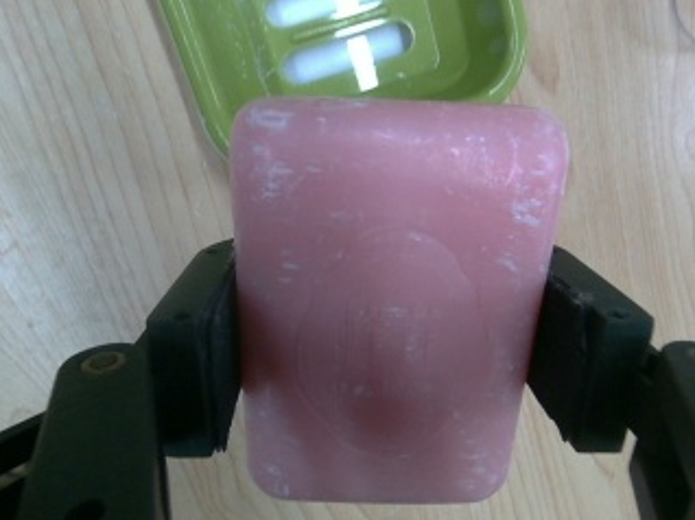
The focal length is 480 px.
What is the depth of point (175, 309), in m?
0.071
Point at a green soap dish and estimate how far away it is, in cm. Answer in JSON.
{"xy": [398, 46], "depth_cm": 14.4}
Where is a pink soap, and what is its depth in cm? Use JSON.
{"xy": [398, 193], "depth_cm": 7.1}
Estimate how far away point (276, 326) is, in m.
0.079
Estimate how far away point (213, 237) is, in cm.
16.7
